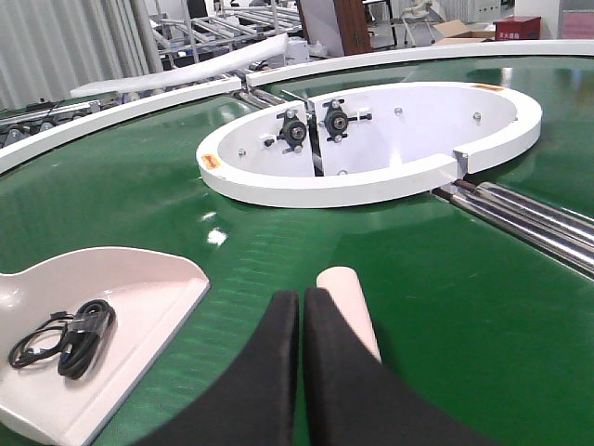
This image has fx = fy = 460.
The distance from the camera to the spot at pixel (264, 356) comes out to nine centimetres.
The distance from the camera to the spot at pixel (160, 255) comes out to fifty-four centimetres.
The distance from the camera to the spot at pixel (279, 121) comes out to one hundred nine centimetres.
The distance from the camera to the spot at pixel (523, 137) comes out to seventy-two centimetres.
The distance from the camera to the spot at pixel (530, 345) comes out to thirty-nine centimetres.
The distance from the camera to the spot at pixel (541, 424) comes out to thirty-two centimetres.
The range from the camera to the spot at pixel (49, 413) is thirty-nine centimetres.
